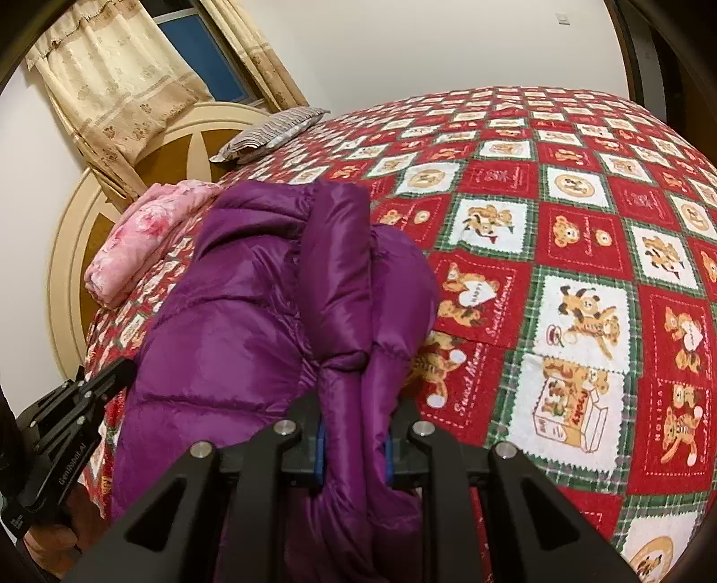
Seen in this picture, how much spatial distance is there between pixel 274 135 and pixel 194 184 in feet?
1.607

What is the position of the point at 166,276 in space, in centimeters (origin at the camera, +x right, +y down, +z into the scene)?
(-40.5, -6.8, 50.6)

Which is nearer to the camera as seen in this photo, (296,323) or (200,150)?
(296,323)

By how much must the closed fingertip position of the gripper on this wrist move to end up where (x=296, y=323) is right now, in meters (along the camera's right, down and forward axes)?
(-0.028, -0.029, 0.008)

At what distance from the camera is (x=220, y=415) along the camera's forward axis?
0.107m

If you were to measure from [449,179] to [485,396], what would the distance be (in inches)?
10.31

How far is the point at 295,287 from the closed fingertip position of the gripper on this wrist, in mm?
59

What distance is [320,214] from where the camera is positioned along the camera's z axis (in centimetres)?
13.7

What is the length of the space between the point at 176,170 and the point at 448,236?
1349mm

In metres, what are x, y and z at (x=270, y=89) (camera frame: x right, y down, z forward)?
(-0.493, -1.361, 1.260)

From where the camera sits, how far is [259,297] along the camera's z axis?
0.467 ft

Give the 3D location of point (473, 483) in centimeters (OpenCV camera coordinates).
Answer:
(3.7, 5.2, 6.3)

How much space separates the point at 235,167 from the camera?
4.058ft

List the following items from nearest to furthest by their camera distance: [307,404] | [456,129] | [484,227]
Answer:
1. [307,404]
2. [484,227]
3. [456,129]

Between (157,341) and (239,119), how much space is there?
1583 millimetres

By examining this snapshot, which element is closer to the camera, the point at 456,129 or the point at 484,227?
the point at 484,227

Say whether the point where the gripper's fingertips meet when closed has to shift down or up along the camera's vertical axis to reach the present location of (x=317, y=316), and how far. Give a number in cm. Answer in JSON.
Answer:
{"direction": "up", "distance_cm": 3.3}

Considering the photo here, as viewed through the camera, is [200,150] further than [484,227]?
Yes

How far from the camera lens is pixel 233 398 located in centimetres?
11.1

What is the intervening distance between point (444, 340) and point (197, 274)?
16.5 centimetres

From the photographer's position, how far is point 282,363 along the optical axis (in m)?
0.126

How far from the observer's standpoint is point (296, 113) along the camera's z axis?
3.767ft

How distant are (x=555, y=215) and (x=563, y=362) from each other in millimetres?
148

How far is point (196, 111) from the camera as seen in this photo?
983 millimetres

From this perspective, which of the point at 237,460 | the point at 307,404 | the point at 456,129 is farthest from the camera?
the point at 456,129

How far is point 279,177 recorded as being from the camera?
2.014ft

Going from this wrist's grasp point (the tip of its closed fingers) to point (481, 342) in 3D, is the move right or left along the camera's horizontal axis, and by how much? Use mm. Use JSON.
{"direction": "right", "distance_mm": 77}
